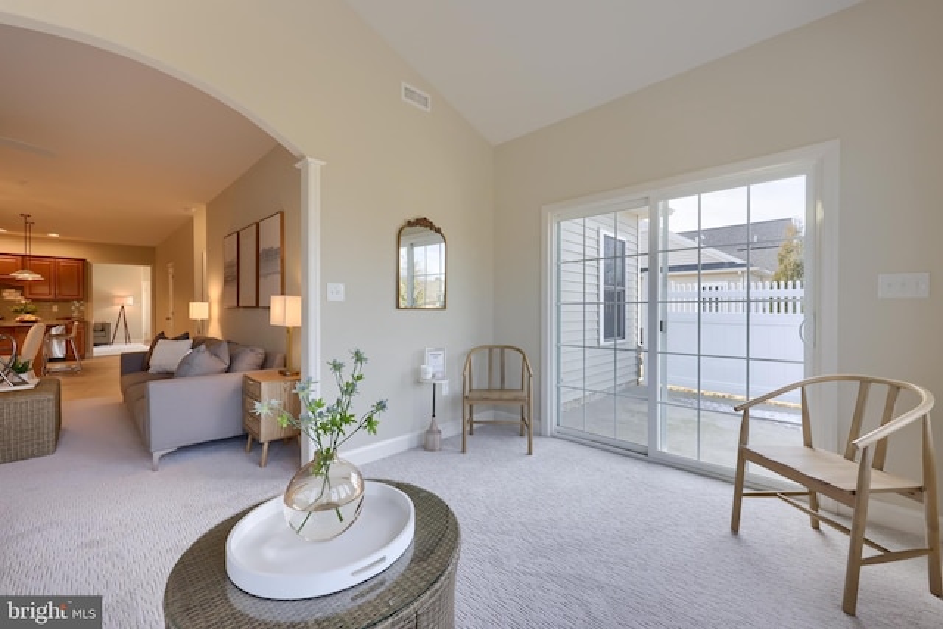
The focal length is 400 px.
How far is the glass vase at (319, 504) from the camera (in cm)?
120.9
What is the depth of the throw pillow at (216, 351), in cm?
384.6
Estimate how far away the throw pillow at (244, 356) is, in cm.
370.1
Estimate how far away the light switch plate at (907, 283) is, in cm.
212.9
